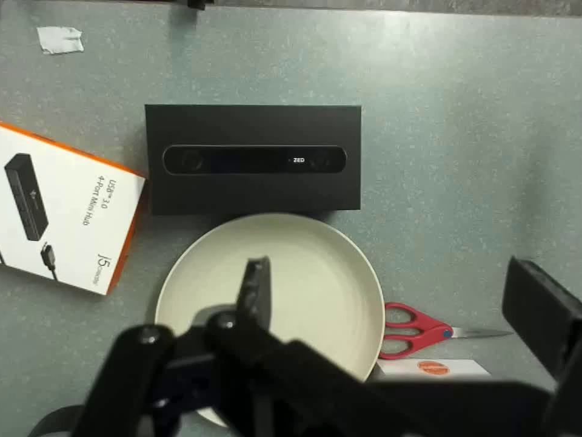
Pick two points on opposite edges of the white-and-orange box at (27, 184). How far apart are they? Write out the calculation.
True size ≈ 12.7 cm
Edge pixels: (3, 263), (43, 137)
Apparent size = √((43 − 3)² + (263 − 137)²) = 132 px
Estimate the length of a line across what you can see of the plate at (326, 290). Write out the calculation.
True size ≈ 23.6 cm
Edge pixels: (177, 260), (384, 311)
Apparent size = √((384 − 177)² + (311 − 260)²) = 213 px
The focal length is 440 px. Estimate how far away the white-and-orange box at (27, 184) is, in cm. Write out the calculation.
Distance = focal length × true size ÷ apparent size = 440 × 12.7 ÷ 132 = 42.3 cm
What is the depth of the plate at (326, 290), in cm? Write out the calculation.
Distance = focal length × true size ÷ apparent size = 440 × 23.6 ÷ 213 = 48.8 cm
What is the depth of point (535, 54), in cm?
51.7
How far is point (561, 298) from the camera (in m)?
0.127
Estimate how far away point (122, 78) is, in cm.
45.6
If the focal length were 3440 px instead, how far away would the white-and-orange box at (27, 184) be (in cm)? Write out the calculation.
Distance = focal length × true size ÷ apparent size = 3440 × 12.7 ÷ 132 = 331.0 cm
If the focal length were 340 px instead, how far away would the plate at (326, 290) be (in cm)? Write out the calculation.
Distance = focal length × true size ÷ apparent size = 340 × 23.6 ÷ 213 = 37.7 cm
